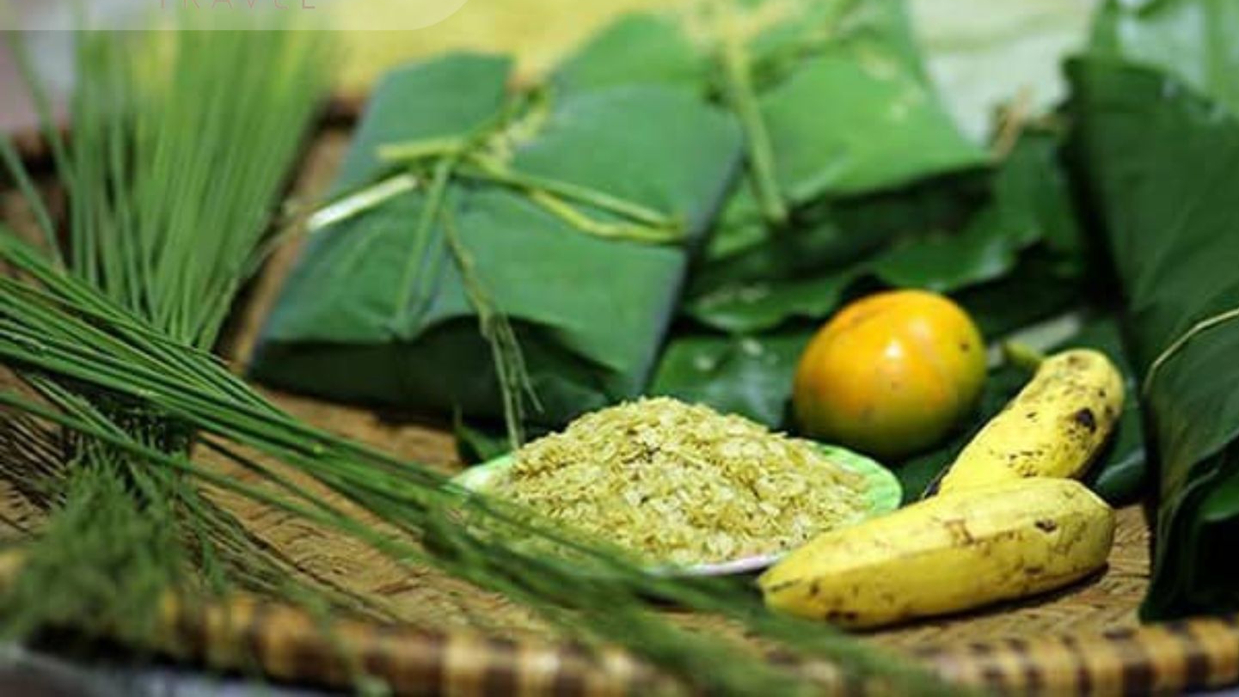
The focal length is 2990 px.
Measured across, the orange persimmon fruit comes to 0.07 meters.
Going straight from the orange persimmon fruit at column 890, row 374 to the ripe yellow banana at column 947, row 553 covers 0.13 meters.
A grasp on the ripe yellow banana at column 947, row 553 requires a jaw opening of about 0.03 meters.
